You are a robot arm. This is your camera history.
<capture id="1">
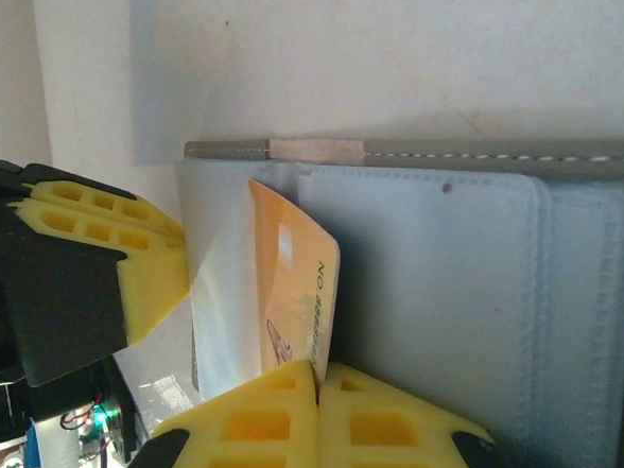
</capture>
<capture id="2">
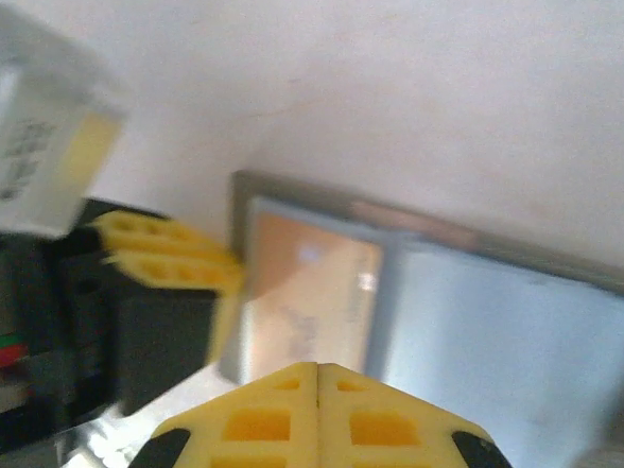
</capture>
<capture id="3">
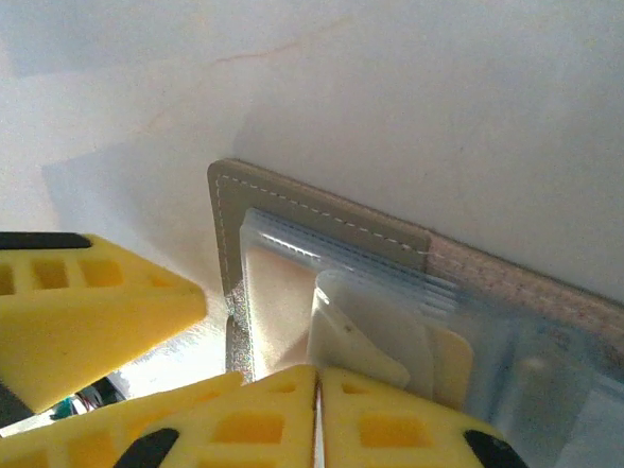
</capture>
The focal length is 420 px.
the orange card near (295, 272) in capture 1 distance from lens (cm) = 10
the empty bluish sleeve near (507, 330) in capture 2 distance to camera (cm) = 13
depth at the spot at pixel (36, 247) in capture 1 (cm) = 12
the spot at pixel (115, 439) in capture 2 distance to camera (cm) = 31
